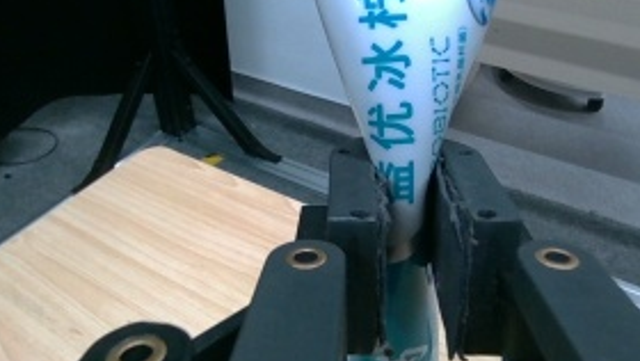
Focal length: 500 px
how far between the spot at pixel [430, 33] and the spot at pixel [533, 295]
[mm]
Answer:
43 millimeters.
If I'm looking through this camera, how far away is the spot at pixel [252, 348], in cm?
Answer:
5.7 centimeters.
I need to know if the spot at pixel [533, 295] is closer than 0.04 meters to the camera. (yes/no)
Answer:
No.
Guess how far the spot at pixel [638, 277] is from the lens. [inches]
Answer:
44.7 inches.
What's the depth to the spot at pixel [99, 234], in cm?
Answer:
47.4 centimeters.
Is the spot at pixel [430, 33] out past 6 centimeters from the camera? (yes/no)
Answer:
Yes.
